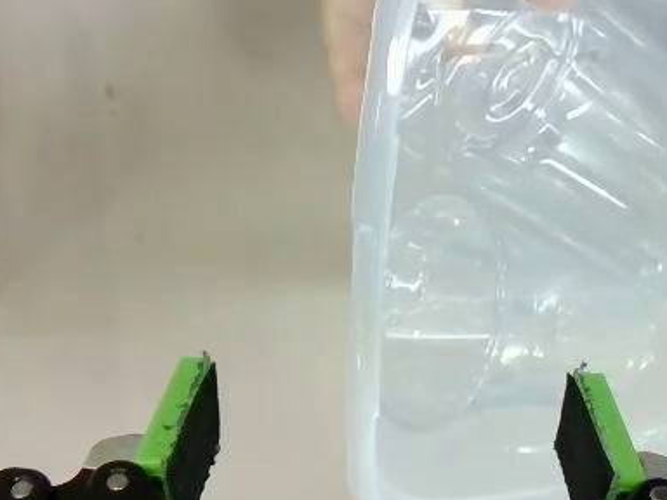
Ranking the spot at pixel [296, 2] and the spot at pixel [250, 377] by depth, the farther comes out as the spot at pixel [250, 377].
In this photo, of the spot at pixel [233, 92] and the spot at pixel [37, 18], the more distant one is the spot at pixel [233, 92].
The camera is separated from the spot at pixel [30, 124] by 33.4 centimetres.
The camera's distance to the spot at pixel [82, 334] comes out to 38.9 centimetres.
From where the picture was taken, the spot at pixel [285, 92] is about 37.7 centimetres away.
